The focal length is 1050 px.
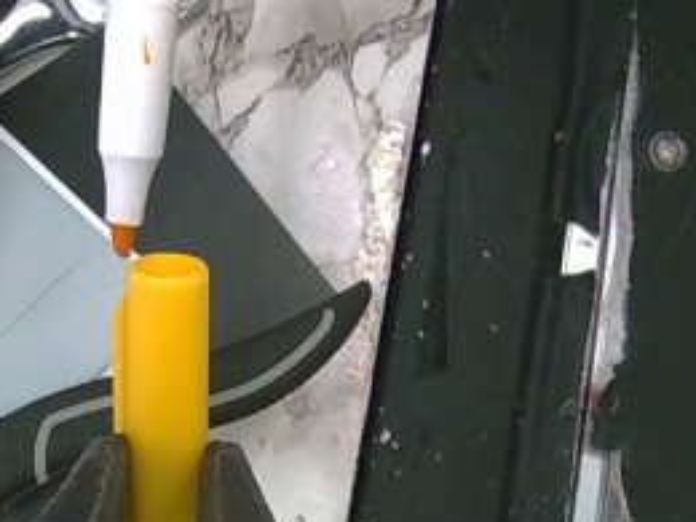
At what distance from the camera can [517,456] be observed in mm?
306

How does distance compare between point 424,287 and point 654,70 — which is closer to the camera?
point 424,287

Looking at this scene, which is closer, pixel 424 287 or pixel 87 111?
pixel 87 111

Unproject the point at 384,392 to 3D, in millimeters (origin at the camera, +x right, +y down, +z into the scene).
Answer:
(10, 38, 303)

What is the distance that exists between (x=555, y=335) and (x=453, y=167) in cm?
5.9

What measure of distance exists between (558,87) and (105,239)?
15.9 cm

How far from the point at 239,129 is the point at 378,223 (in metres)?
0.050

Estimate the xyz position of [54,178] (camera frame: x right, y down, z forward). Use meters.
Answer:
(-0.071, -0.020, 0.249)

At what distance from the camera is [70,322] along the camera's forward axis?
0.240 meters

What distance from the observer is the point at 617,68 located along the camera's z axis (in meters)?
0.343

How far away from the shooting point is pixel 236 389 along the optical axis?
0.775 ft

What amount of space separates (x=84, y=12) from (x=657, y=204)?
0.590 feet

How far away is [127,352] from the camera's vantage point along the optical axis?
13.5 cm

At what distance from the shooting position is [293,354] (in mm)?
241

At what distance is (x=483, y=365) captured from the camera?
12.25 inches

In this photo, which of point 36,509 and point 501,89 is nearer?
point 36,509

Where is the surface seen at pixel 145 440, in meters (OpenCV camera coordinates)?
(-0.027, 0.024, 0.137)

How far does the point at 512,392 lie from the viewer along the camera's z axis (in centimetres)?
31.1

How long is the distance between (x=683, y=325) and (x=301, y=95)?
133 mm

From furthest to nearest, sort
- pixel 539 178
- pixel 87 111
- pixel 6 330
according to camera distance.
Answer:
pixel 539 178, pixel 87 111, pixel 6 330

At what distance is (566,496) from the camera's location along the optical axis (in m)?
0.306

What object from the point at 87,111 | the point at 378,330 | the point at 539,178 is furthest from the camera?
the point at 539,178

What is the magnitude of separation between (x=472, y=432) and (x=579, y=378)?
36mm
